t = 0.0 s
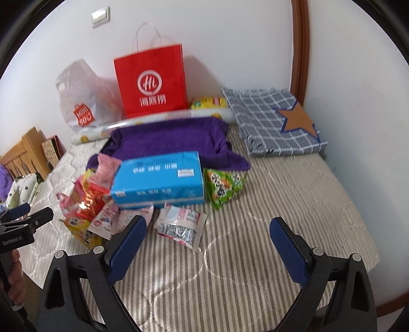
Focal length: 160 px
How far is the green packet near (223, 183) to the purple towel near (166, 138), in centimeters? Approximately 26.2 cm
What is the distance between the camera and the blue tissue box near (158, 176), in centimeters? Approximately 24.2 cm
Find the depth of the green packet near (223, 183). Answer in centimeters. Approximately 25.1 cm
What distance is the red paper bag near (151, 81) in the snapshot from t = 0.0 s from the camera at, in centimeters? Approximately 42.2 cm
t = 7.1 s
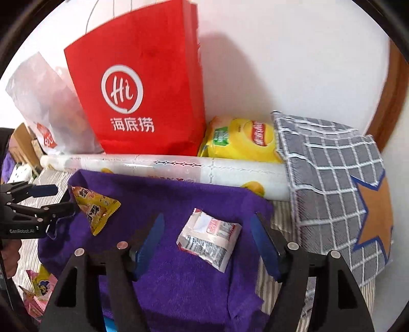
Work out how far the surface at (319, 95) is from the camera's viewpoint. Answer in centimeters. Approximately 24.6 cm
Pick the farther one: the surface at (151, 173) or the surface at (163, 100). The surface at (151, 173)
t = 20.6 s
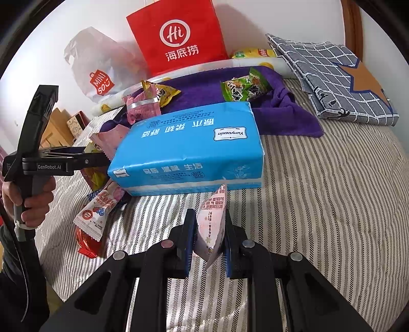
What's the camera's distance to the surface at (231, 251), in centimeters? Approximately 7.5 cm
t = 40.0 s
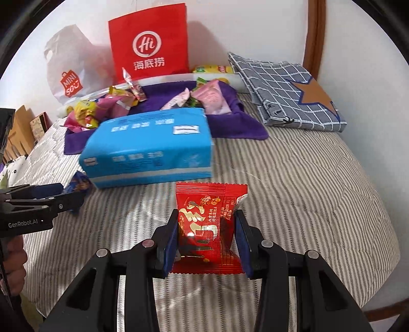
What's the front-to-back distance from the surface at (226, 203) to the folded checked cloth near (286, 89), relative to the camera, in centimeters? Approximately 22.8 cm
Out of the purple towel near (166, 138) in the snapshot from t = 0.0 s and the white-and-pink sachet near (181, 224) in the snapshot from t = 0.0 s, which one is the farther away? The purple towel
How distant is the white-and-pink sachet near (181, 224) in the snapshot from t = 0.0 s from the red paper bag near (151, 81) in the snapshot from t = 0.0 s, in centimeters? Approximately 44.8 cm
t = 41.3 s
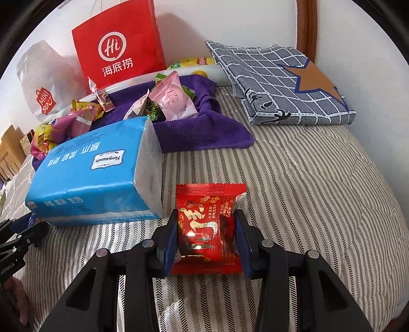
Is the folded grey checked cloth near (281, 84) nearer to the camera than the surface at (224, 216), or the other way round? The surface at (224, 216)
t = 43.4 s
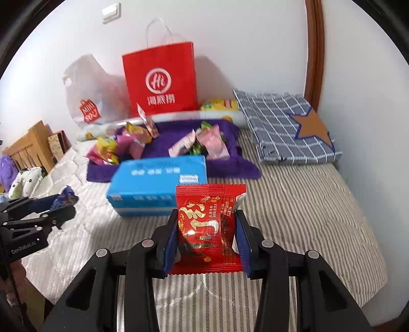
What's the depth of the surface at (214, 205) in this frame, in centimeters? Approximately 10.5 cm
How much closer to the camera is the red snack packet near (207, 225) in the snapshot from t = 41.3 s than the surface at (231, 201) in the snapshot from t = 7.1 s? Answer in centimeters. 11.5 cm
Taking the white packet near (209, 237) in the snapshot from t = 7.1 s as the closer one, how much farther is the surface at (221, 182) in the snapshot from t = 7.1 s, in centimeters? Approximately 4.0 cm
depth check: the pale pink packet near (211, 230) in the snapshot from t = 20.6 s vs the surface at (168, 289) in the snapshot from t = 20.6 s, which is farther The surface at (168, 289) in the snapshot from t = 20.6 s
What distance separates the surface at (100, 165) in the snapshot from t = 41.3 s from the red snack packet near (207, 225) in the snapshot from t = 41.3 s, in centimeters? Approximately 8.4 cm
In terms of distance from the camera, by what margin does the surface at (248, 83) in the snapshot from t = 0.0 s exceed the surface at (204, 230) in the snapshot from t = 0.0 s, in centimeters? Approximately 32.1 cm
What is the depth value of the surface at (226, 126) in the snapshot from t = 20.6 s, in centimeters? Approximately 13.3 cm
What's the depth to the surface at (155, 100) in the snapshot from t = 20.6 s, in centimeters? Approximately 26.7 cm
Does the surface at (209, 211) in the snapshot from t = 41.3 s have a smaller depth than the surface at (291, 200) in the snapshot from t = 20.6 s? Yes
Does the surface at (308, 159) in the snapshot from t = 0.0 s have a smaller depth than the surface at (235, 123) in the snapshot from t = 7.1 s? No
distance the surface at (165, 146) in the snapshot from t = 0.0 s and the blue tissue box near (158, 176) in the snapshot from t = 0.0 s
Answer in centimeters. Approximately 18.3 cm
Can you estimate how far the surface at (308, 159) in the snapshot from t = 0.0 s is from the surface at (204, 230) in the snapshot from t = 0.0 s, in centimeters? Approximately 32.9 cm
